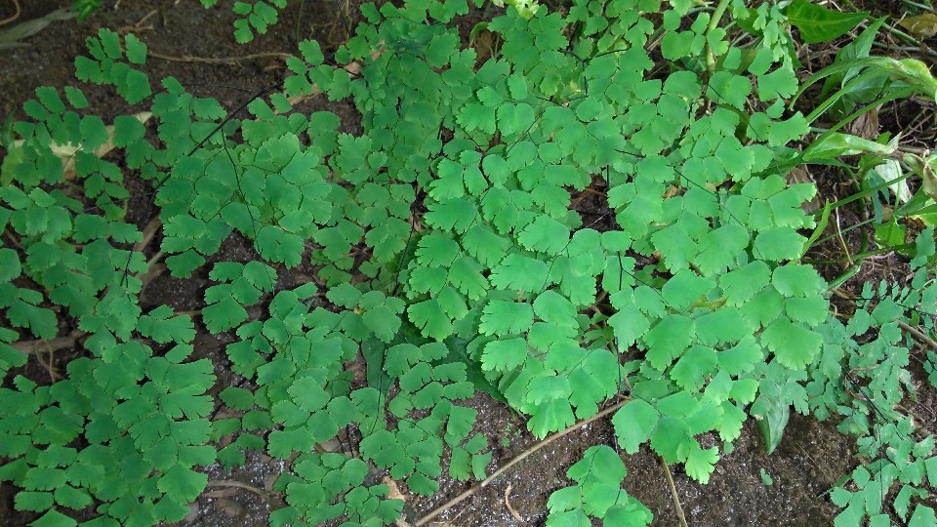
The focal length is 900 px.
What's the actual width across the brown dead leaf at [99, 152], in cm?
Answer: 1.2 cm.
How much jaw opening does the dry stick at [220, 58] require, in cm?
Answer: 0.3 cm.
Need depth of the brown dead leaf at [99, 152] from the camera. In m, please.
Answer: 0.407 m.
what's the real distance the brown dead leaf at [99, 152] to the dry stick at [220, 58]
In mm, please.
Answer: 72 mm.
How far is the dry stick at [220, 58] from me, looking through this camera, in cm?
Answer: 42.9 cm.
